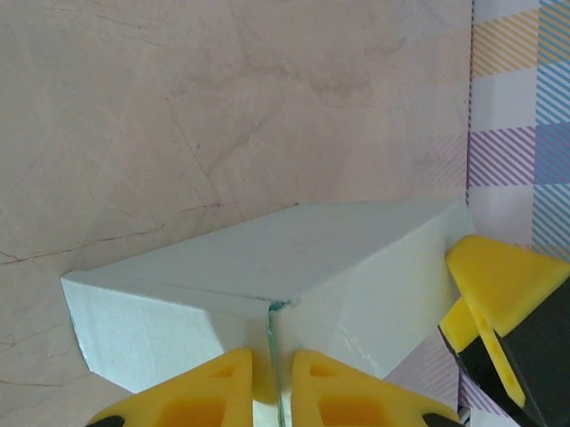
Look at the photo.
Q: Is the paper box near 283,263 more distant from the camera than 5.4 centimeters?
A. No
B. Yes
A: B. Yes
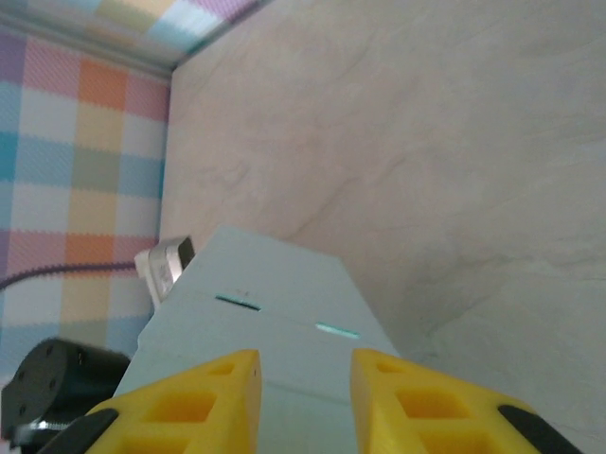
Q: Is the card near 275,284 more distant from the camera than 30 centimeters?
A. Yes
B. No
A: B. No
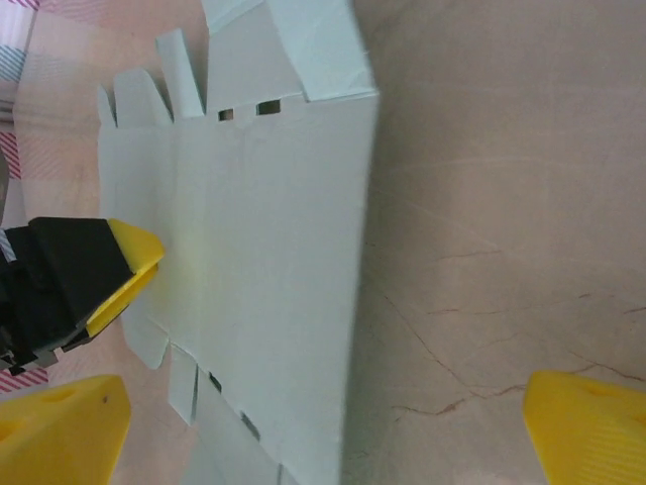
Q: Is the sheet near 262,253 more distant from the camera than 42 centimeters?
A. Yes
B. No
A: B. No
